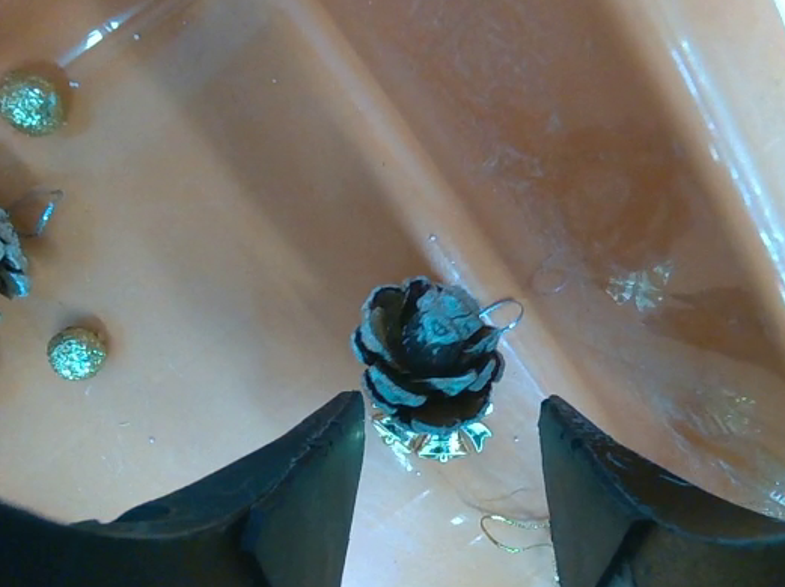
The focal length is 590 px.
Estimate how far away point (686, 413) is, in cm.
12.3
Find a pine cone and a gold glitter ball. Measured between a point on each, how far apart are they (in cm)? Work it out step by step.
Pine cone: pixel (422, 342), depth ≈ 13.4 cm
Gold glitter ball: pixel (74, 352), depth ≈ 15.1 cm
Offset across the image ≈ 9.1 cm
Depth offset = 15.1 − 13.4 = 1.7 cm
Distance = √(offset across the image² + depth offset²) = √(9.1² + 1.7²) = 9.3 cm
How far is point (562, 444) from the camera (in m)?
0.115
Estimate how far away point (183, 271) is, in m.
0.157
